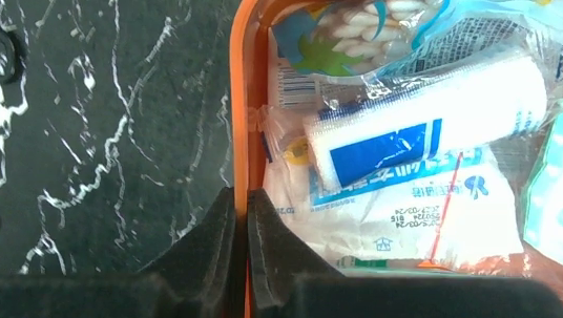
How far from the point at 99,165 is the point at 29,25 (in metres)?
0.089

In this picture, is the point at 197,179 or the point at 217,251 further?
the point at 197,179

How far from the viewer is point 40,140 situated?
26.4 cm

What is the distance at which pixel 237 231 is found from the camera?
11.9 cm

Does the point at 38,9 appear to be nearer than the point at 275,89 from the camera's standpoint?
No

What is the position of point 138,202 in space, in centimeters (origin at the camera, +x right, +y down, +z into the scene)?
(-8.7, 2.6, 27.2)

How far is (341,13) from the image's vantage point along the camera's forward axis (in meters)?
0.160

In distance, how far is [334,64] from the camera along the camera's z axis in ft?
0.551

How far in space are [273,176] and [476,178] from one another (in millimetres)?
72

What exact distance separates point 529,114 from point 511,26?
0.031m

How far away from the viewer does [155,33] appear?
9.56 inches

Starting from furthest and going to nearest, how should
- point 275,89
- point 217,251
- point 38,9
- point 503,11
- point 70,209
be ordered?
point 70,209 → point 38,9 → point 275,89 → point 503,11 → point 217,251

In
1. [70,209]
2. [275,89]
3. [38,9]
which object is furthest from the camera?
[70,209]

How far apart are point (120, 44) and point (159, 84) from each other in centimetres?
3.1

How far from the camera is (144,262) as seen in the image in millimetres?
284

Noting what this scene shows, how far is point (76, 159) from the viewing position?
0.873 feet

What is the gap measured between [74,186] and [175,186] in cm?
6.5

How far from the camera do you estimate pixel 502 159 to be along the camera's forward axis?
0.177 meters

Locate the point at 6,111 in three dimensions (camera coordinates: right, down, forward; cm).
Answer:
(-16.5, -2.8, 26.0)

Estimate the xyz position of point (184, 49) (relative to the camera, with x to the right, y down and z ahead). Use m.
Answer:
(-0.054, -0.060, 0.245)

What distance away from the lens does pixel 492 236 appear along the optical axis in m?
0.172

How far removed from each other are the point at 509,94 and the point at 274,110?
0.081 m

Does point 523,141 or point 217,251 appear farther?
point 523,141
